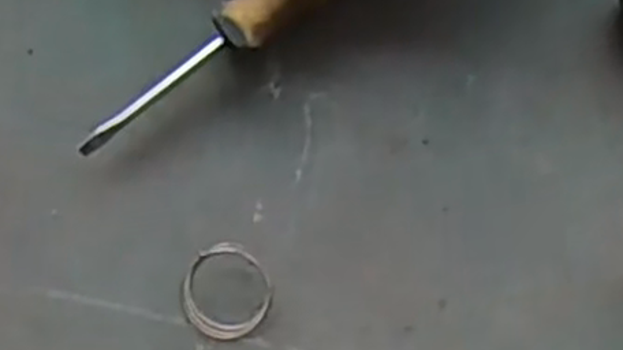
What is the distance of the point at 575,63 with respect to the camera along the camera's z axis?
0.381 metres

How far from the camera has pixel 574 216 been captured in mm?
383

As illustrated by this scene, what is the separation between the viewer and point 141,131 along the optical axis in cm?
38.3

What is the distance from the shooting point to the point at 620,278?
15.04 inches

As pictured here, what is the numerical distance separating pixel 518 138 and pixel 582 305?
0.223ft

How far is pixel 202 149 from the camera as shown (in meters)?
0.386

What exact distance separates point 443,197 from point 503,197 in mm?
23

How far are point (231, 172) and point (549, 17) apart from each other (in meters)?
0.137

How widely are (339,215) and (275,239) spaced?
0.027 m

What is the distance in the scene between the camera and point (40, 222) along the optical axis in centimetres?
38.5

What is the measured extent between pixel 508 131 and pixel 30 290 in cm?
20.0

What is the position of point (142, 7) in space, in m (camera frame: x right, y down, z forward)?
(-0.068, -0.068, 0.387)

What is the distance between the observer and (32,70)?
0.386 metres

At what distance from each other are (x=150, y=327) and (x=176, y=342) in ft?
0.040

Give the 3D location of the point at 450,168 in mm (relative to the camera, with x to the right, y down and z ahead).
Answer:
(54, -3, 384)

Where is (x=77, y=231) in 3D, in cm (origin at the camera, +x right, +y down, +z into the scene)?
(-9.4, 2.3, 38.4)

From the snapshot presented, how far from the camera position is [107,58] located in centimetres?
38.7

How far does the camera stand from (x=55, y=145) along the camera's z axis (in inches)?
15.12
